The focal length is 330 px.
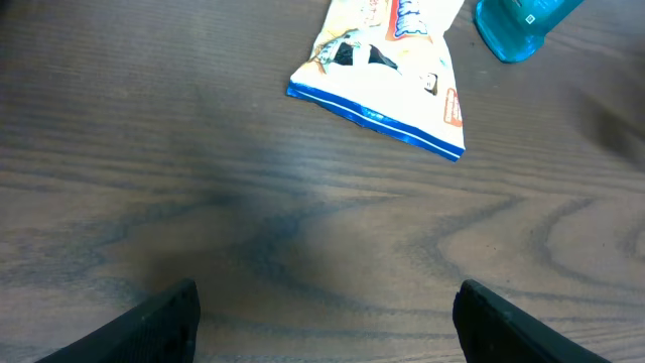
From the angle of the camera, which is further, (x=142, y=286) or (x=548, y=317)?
(x=548, y=317)

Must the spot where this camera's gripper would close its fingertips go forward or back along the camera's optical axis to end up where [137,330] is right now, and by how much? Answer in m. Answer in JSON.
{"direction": "back", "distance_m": 0.026}

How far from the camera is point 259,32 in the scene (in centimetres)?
24.8

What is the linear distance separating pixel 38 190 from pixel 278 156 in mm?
128

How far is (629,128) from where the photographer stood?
33.9 cm

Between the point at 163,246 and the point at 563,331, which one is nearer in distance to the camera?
the point at 163,246

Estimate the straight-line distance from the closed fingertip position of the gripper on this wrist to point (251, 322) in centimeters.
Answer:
9.4

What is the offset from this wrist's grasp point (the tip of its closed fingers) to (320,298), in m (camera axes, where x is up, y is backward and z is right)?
(-0.033, -0.091, -0.001)

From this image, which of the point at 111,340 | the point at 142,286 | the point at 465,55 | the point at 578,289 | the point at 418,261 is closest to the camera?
the point at 111,340

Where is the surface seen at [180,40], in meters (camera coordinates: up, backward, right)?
(0.098, -0.226, -0.100)

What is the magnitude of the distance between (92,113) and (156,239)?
0.282 feet

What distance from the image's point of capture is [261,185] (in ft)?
0.663

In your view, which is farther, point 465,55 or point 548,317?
point 465,55

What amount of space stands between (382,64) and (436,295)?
0.517 ft

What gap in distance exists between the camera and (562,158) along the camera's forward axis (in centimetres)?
29.1

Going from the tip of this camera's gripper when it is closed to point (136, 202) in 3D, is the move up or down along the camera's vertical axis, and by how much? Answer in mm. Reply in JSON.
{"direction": "up", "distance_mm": 23}

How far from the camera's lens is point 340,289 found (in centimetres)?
19.1

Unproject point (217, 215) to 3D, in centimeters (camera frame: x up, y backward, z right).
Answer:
(-1.9, -18.8, -6.2)

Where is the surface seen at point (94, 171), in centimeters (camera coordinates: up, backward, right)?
(0.6, -17.8, -12.6)

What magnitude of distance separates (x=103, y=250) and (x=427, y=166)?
21.1cm

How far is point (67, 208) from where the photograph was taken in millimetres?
167

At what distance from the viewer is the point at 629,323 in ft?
0.788

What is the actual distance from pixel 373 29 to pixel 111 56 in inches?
7.00

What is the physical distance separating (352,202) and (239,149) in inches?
3.14

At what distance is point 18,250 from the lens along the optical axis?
0.155 metres

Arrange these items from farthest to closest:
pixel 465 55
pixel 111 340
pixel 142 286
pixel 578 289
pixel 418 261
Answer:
pixel 465 55
pixel 578 289
pixel 418 261
pixel 142 286
pixel 111 340

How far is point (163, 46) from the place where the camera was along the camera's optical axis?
8.66 inches
